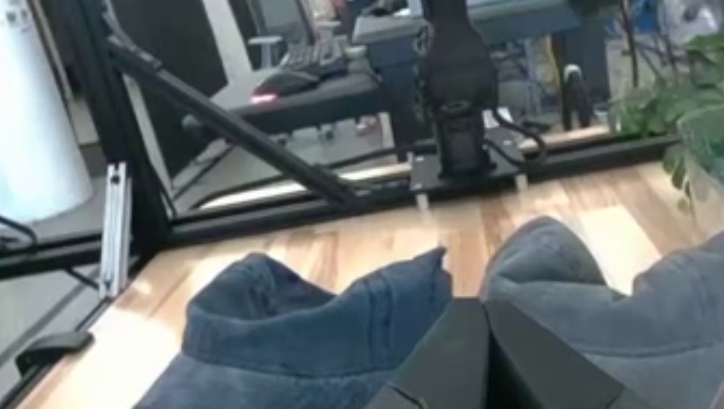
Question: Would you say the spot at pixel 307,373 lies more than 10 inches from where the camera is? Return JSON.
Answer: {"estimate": true}

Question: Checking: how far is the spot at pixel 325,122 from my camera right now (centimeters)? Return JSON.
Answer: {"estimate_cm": 130.0}

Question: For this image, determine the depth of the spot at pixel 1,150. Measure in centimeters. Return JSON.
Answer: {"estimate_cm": 500.3}

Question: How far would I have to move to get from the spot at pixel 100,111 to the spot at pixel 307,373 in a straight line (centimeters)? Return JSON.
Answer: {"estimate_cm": 52.6}

